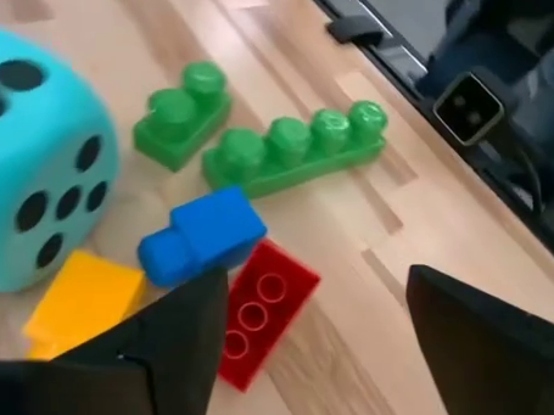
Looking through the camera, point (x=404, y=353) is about 21.5 cm away.
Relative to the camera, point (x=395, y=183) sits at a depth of 28.4 cm.
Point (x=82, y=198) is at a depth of 17.8 cm.
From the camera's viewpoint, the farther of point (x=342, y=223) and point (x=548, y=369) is point (x=342, y=223).
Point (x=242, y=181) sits 22.6 cm from the camera.
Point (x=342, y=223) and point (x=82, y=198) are 15.0 cm apart.
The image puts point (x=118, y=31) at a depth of 29.3 cm.
